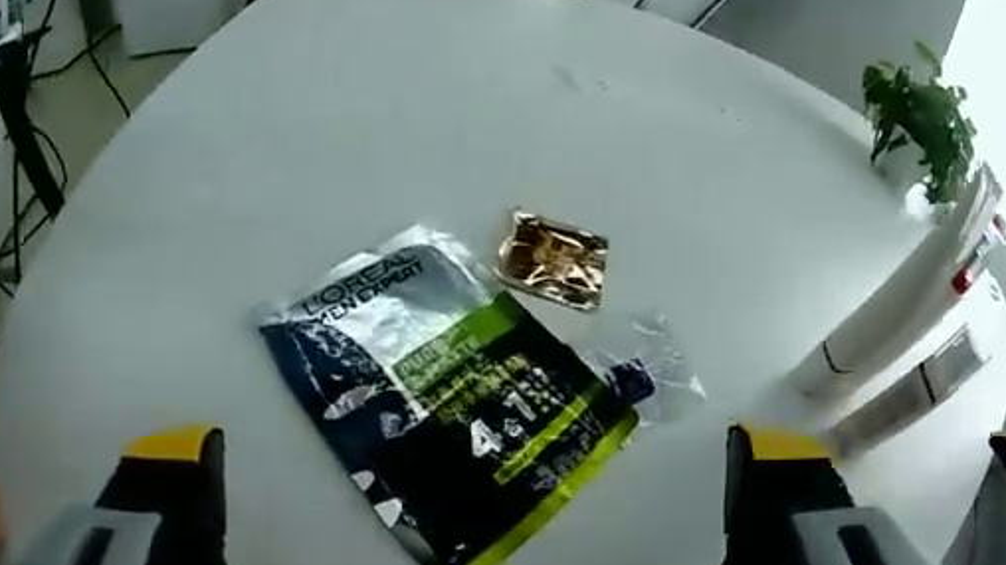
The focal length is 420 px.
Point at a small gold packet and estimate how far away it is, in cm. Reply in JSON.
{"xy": [553, 260], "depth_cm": 24.4}
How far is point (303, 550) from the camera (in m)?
0.12
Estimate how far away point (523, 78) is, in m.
0.42
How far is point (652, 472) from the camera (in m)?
0.16
